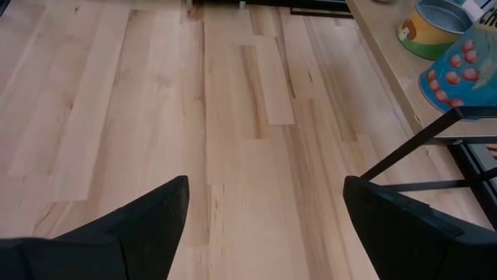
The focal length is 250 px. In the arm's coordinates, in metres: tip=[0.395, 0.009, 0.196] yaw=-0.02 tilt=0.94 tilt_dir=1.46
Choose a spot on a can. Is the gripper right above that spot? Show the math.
Can: pixel (458, 82)
Going straight down, the gripper lands at: (231, 257)
Offset right in the image ~ 0.175 m
Offset up in the image ~ 0.115 m
Image right, in the arm's axes = (cos(yaw), sin(yaw)) = (cos(-0.02), sin(-0.02)) = (1.000, -0.020)
Image up, in the arm's axes = (-sin(yaw), cos(yaw)) = (0.020, 1.000)
Move = offset right * image right + offset up * image up = 0.175 * (1.000, -0.020) + 0.115 * (0.020, 1.000) = (0.177, 0.112) m
Target = tip + move = (0.395, 0.009) + (0.177, 0.112) = (0.572, 0.121) m
Distance to move = sqrt(0.177**2 + 0.112**2) = 0.209 m
Lined up (within 0.02 m)? 0.209 >= 0.02, so no
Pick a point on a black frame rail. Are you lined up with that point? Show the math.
Black frame rail: pixel (478, 176)
Going straight down, the gripper lands at: (231, 257)
Offset right in the image ~ 0.352 m
Offset up in the image ~ 0.112 m
Image right, in the arm's axes = (cos(yaw), sin(yaw)) = (cos(-0.02), sin(-0.02)) = (1.000, -0.020)
Image up, in the arm's axes = (-sin(yaw), cos(yaw)) = (0.020, 1.000)
Move = offset right * image right + offset up * image up = 0.352 * (1.000, -0.020) + 0.112 * (0.020, 1.000) = (0.354, 0.105) m
Target = tip + move = (0.395, 0.009) + (0.354, 0.105) = (0.749, 0.114) m
Distance to move = sqrt(0.354**2 + 0.105**2) = 0.369 m
Lined up (within 0.02 m)? 0.369 >= 0.02, so no
